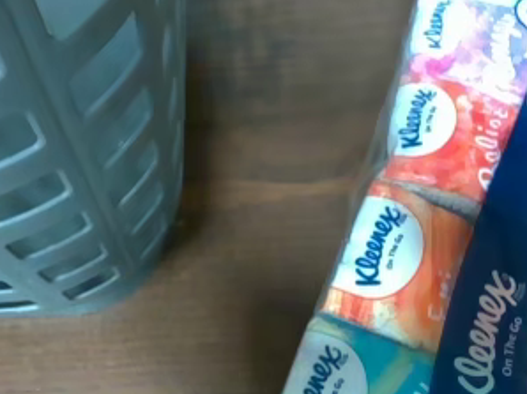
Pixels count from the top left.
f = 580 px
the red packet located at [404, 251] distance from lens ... 18.9 cm
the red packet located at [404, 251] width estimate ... 3.6 cm
